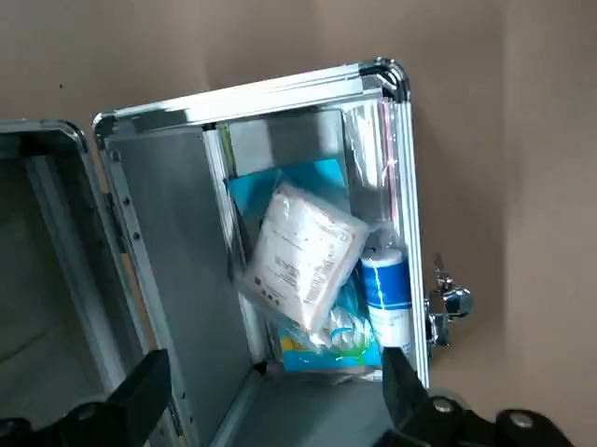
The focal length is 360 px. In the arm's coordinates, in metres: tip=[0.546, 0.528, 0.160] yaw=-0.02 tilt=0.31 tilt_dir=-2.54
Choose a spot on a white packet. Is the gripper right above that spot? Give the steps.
White packet: at (310, 244)
Where the gripper would land: (327, 257)
Error right in the image ≈ -0.013 m
Error up in the image ≈ 0.008 m
Image right, in the arm's axes = (cos(yaw), sin(yaw)) = (cos(-0.02), sin(-0.02)) = (1.000, -0.020)
Image up, in the arm's axes = (-sin(yaw), cos(yaw)) = (0.020, 1.000)
Move = error right * image right + error up * image up = -0.013 * (1.000, -0.020) + 0.008 * (0.020, 1.000) = (-0.013, 0.008) m
Goal = tip + move = (0.546, 0.528) + (-0.013, 0.008) = (0.533, 0.536) m
Distance to move = sqrt((-0.013)^2 + 0.008^2) = 0.015 m
Lined up (within 0.02 m)? 0.015 < 0.02, so yes
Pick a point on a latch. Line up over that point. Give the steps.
Latch: at (449, 303)
Where the gripper would land: (327, 257)
Error right in the image ≈ 0.075 m
Error up in the image ≈ 0.002 m
Image right, in the arm's axes = (cos(yaw), sin(yaw)) = (cos(-0.02), sin(-0.02)) = (1.000, -0.020)
Image up, in the arm's axes = (-sin(yaw), cos(yaw)) = (0.020, 1.000)
Move = error right * image right + error up * image up = 0.075 * (1.000, -0.020) + 0.002 * (0.020, 1.000) = (0.075, 0.001) m
Goal = tip + move = (0.546, 0.528) + (0.075, 0.001) = (0.621, 0.529) m
Distance to move = sqrt(0.075^2 + 0.001^2) = 0.075 m
Lined up before moving (within 0.02 m)? 0.075 >= 0.02, so no
